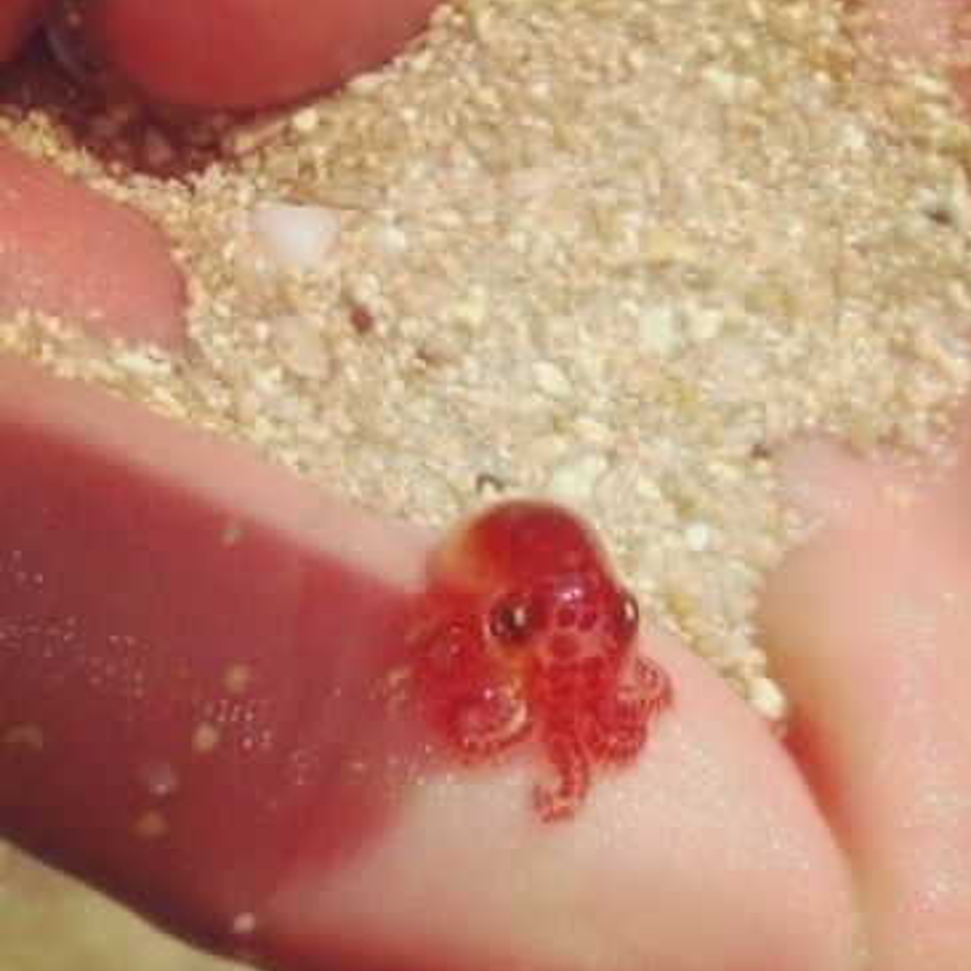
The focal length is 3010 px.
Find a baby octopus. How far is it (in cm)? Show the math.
Location: (533, 650)
Endpoints: (477, 517), (586, 791)
Size in pixels = √((586 - 477)² + (791 - 517)²) = 295 px
True size ≈ 1.1 cm
Distance = focal length · true size / size in pixels = 3010 · 1.1 / 295 = 11.2 cm
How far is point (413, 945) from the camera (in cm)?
10.8
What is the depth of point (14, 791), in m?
0.11
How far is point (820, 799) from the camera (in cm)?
11.7
